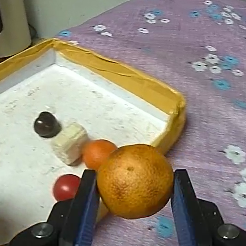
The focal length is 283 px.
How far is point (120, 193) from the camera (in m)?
0.098
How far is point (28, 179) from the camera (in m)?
0.241
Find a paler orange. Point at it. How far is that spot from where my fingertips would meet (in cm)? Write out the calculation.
Where the fingertips would meet: at (135, 185), depth: about 12.9 cm
Paler orange: at (135, 188), depth: about 9.7 cm
Ahead = object depth - fingertip depth = 9.7 - 12.9 = -3.2 cm
Right of the fingertips: about 0.0 cm
Down from the fingertips: about -0.8 cm
Distance = sqrt(ahead^2 + right^2 + down^2) = sqrt((-3.2)^2 + 0.0^2 + (-0.8)^2) = 3.3 cm
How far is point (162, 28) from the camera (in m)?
0.497
